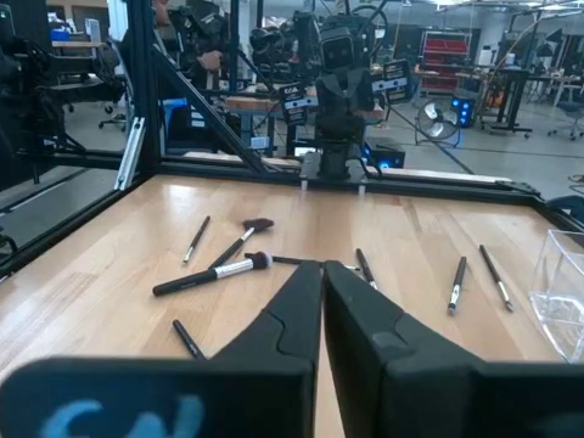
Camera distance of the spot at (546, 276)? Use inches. 18 inches
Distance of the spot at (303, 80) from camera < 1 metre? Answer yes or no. yes
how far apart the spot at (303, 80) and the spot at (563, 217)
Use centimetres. 46 centimetres
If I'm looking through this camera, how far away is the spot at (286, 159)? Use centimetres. 87 centimetres
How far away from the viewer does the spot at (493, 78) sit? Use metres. 4.84 metres
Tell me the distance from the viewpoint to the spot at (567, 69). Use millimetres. 4811 millimetres
